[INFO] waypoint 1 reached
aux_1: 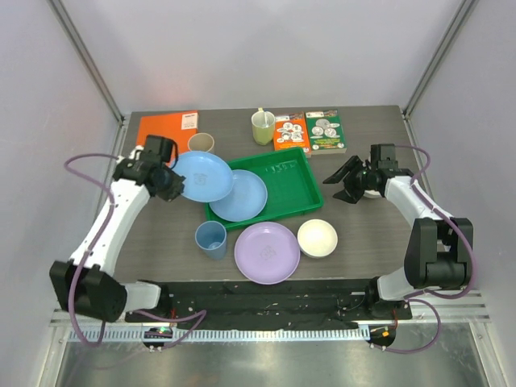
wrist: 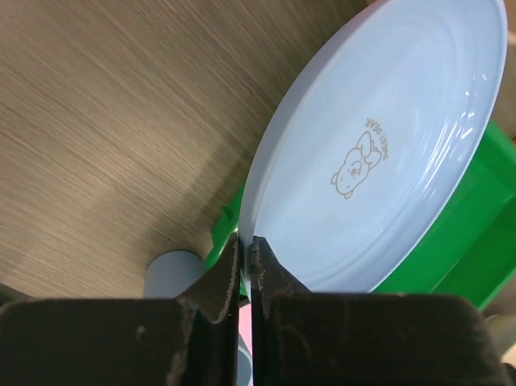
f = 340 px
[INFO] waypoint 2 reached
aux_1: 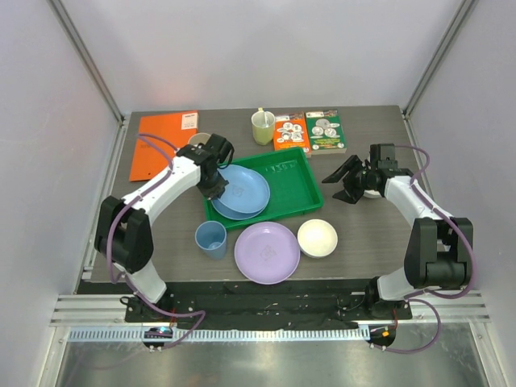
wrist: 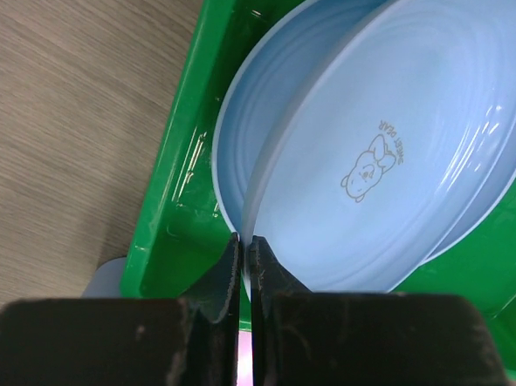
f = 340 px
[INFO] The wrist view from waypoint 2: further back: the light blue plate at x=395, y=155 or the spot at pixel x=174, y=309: The light blue plate at x=395, y=155
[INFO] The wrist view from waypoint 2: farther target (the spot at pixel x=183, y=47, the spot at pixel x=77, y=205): The spot at pixel x=77, y=205
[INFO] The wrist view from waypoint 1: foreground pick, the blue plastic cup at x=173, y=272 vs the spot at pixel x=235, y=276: The spot at pixel x=235, y=276
